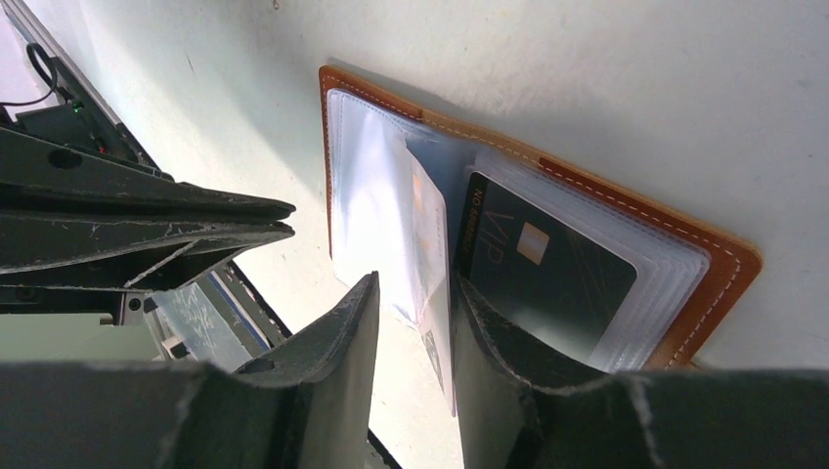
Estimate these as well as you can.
<question>For the dark grey plastic VIP card, what's the left/right correction for the gripper in inches?</question>
<answer>1.5 to the right</answer>
<question>The small reddish-brown stitched-leather card holder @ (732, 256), relative to the gripper: left side or right side?</question>
<answer>right</answer>
